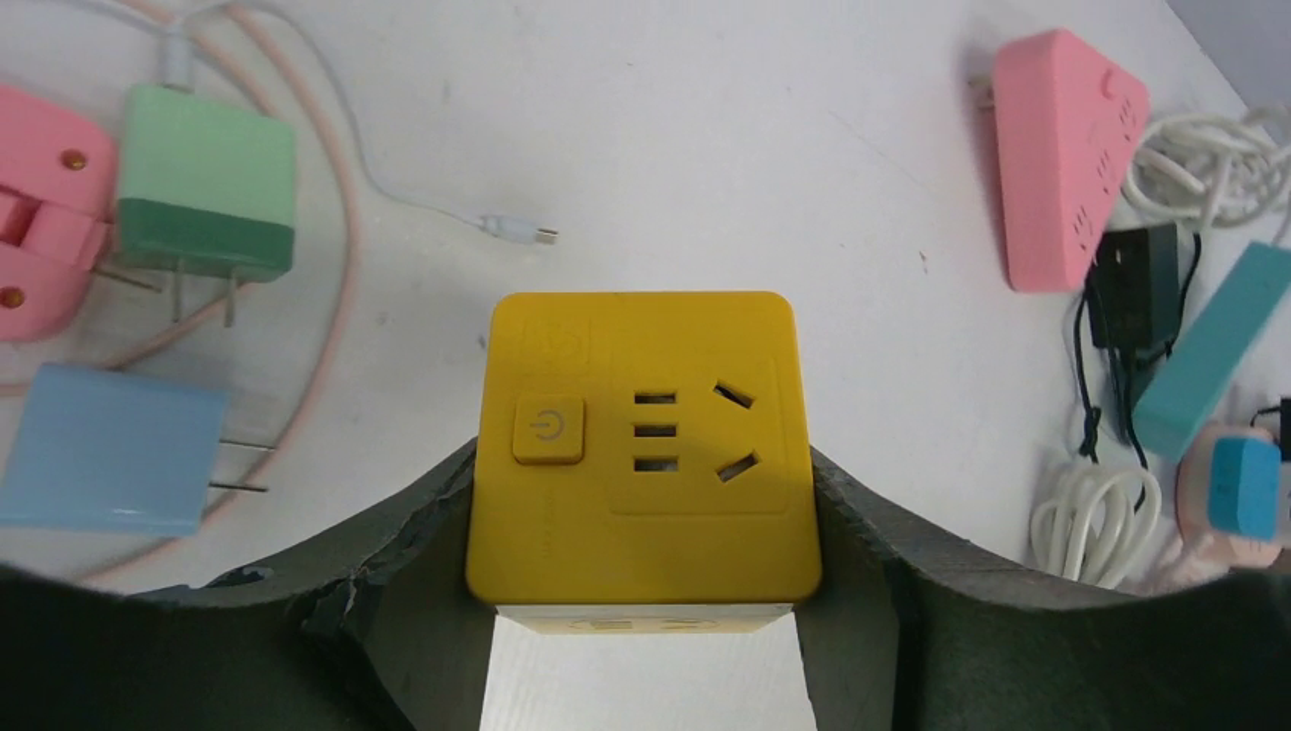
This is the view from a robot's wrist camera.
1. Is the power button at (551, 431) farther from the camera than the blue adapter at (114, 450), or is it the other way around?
blue adapter
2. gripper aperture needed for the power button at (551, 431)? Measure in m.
0.012
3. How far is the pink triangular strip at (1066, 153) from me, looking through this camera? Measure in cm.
32.1
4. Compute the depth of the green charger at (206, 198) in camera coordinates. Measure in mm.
181
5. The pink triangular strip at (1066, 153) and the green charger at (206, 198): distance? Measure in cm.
36.0
